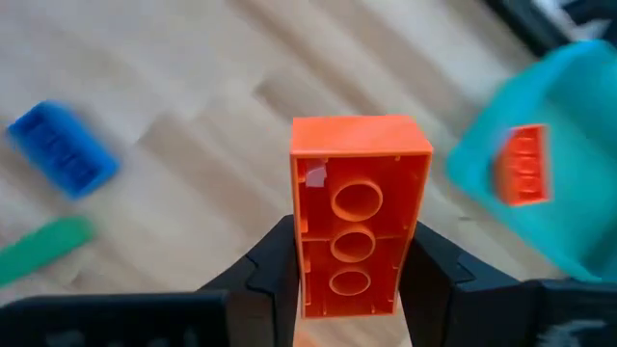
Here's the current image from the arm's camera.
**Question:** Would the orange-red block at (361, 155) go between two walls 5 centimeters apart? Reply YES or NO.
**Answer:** YES

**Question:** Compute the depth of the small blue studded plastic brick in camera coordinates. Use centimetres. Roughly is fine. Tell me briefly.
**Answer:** 22 centimeters, roughly.

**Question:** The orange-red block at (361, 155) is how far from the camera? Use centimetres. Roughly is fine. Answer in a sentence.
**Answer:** It's roughly 7 centimeters from the lens.

